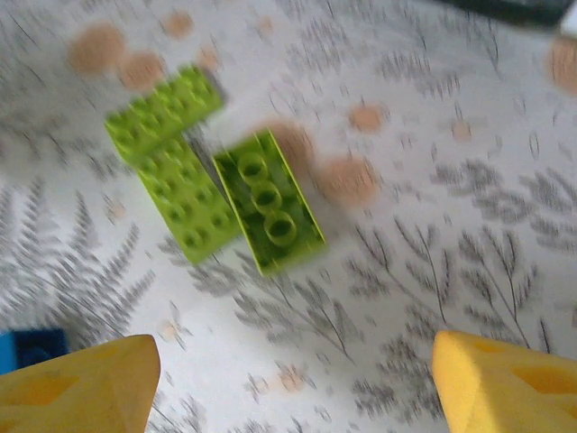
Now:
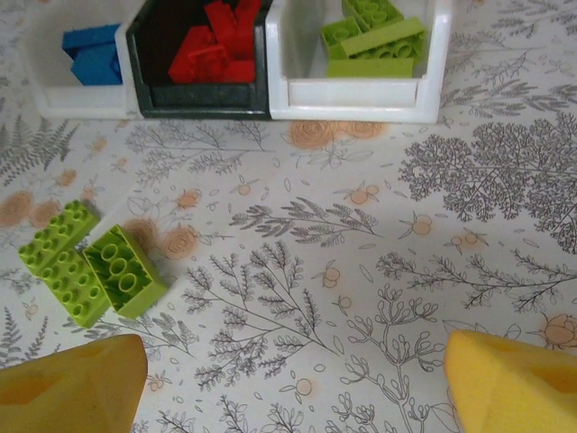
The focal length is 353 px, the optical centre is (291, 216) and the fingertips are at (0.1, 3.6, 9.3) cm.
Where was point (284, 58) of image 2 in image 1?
out of view
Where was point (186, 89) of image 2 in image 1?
out of view
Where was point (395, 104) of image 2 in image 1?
out of view
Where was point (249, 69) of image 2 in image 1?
out of view
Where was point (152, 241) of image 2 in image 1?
[303, 166]
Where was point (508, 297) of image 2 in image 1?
out of view
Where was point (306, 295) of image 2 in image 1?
[543, 328]
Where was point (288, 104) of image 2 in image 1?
out of view
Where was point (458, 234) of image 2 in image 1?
out of view
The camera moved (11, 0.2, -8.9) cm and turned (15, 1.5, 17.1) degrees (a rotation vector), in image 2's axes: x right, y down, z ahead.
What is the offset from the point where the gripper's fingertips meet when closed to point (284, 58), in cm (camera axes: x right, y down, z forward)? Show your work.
Match in image 1: out of view, so can't triangulate
Estimated depth ~ 25.6 cm
Right of the camera = (x - centre x) * depth / focal length = (284 - 291) * 25.6 / 353 = -0.5 cm
Down from the camera = (y - centre y) * depth / focal length = (58 - 216) * 25.6 / 353 = -11.5 cm
Offset = (right, down, depth) - fingertips = (-0.5, -11.5, 25.6) - (0.1, 3.6, 9.3) = (-0.6, -15.1, 16.3) cm
Between the fingers? no
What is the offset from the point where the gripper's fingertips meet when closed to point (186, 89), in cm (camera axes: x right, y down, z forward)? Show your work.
Match in image 1: out of view, so can't triangulate
Estimated depth ~ 28.6 cm
Right of the camera = (x - centre x) * depth / focal length = (186 - 291) * 28.6 / 353 = -8.5 cm
Down from the camera = (y - centre y) * depth / focal length = (89 - 216) * 28.6 / 353 = -10.3 cm
Offset = (right, down, depth) - fingertips = (-8.5, -10.3, 28.6) - (0.1, 3.6, 9.3) = (-8.6, -13.9, 19.3) cm
Between the fingers? no
